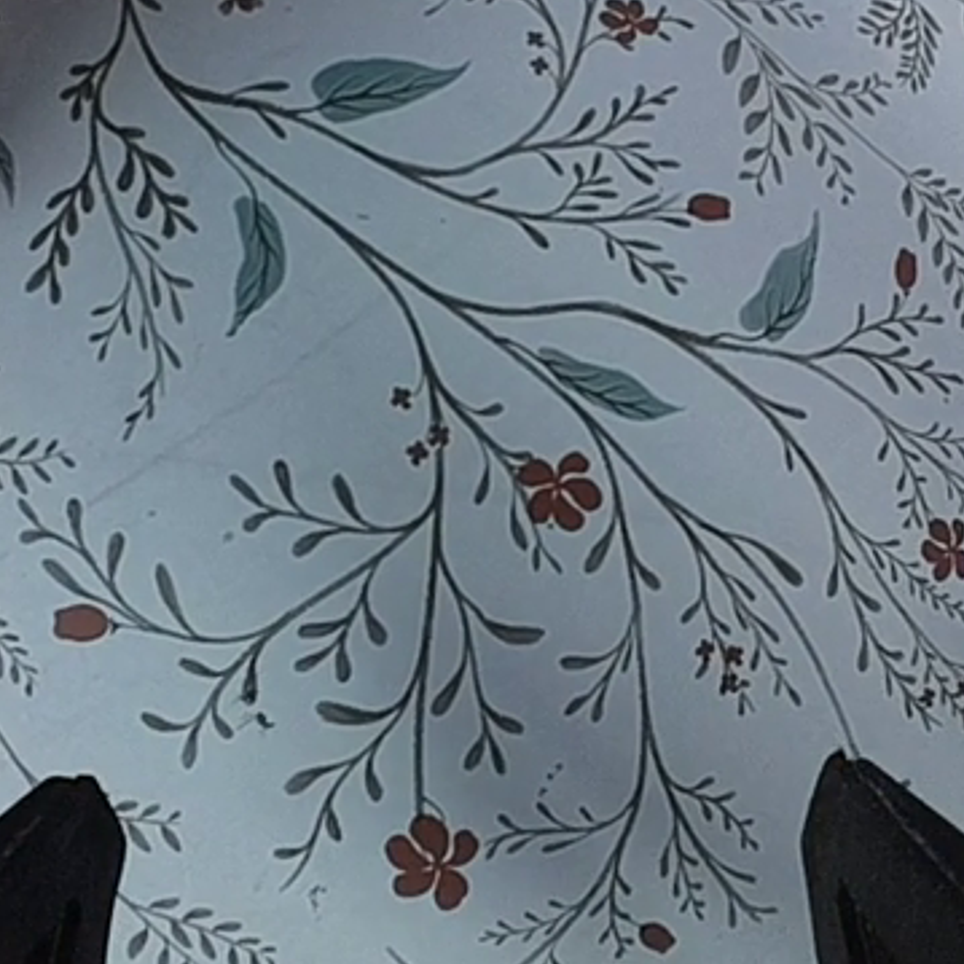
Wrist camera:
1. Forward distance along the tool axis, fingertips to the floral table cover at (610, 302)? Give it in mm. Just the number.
106
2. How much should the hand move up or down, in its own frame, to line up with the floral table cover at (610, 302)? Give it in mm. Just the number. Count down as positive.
-21
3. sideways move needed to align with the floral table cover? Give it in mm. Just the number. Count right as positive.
32
